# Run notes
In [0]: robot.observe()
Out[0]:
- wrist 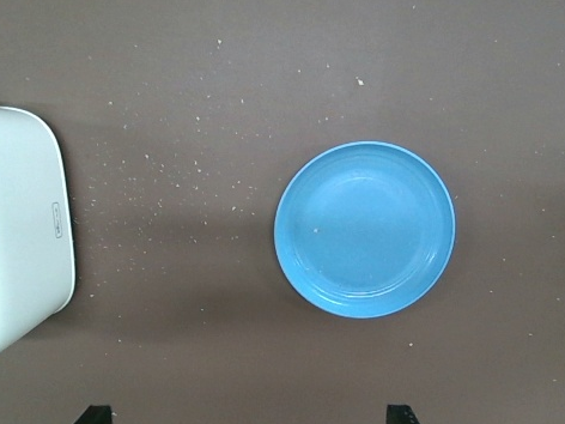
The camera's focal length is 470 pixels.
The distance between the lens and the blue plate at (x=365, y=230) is 52.6 cm.
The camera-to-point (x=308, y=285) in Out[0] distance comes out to 52.8 cm.
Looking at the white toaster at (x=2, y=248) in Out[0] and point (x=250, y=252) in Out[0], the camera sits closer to the white toaster at (x=2, y=248) in Out[0].
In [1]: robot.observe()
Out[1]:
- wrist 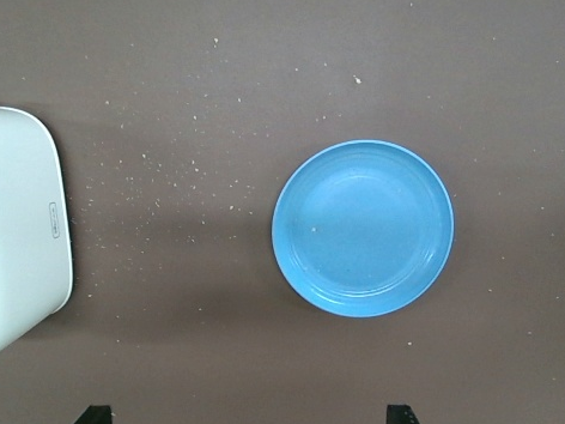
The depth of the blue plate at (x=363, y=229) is 52.4 cm.
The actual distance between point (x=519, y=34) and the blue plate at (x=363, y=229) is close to 26.2 cm.
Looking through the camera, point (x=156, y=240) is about 52.9 cm away.
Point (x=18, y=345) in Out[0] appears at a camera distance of 54.9 cm.
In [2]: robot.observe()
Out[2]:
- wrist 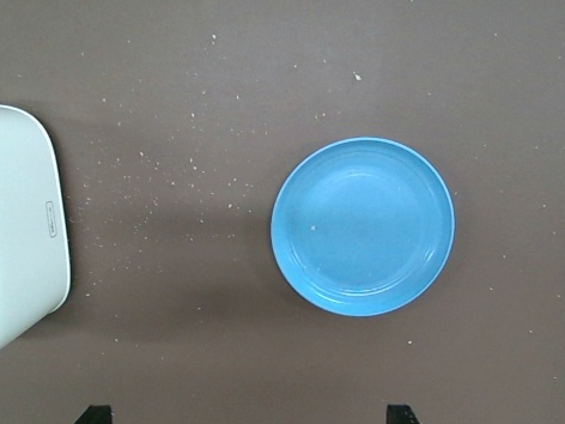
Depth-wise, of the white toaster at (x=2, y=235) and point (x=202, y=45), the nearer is the white toaster at (x=2, y=235).
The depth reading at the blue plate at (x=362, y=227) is 51.9 cm.
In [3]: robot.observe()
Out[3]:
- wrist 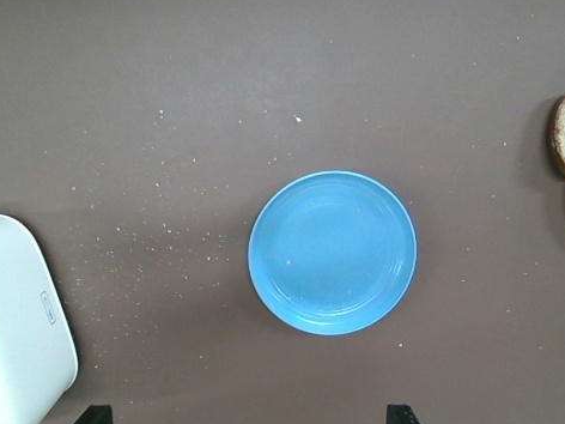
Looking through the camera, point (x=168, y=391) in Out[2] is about 55.9 cm away.
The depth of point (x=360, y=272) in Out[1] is 53.2 cm.
